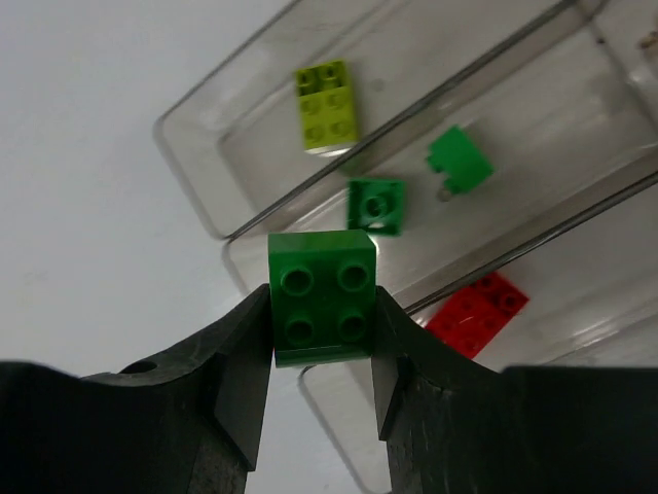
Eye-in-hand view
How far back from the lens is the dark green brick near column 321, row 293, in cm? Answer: Close to 12.4 centimeters.
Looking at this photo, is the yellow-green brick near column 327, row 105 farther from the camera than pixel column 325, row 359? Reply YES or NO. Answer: YES.
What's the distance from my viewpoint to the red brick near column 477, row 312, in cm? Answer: Depth: 21.8 centimeters.
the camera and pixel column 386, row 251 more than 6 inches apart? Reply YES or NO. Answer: YES.
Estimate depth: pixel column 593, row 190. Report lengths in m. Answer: Roughly 0.218 meters from the viewpoint.
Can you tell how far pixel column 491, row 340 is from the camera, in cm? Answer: Close to 24.1 centimeters.
